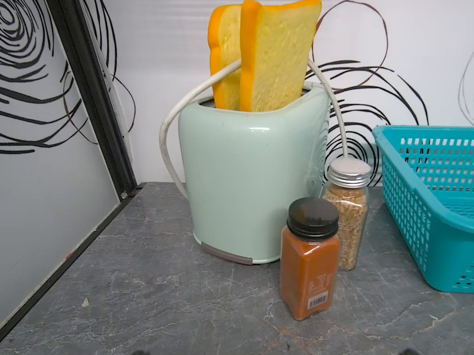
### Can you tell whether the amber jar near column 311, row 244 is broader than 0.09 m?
no

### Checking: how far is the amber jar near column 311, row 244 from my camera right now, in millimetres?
It's roughly 202 mm from the lens.

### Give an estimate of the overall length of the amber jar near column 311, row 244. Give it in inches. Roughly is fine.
around 4 in

